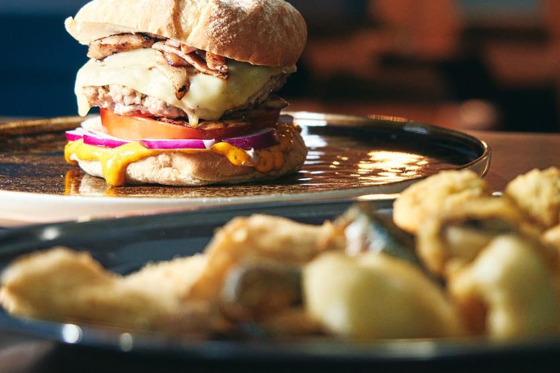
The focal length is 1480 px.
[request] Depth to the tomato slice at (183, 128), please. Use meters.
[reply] 0.690
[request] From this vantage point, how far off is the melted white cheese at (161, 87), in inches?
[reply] 27.0
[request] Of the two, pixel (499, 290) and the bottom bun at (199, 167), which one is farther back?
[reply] bottom bun at (199, 167)
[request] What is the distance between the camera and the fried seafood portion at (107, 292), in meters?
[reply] 0.432
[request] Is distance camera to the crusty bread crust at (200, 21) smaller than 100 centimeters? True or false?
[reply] true
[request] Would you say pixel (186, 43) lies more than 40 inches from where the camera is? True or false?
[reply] false
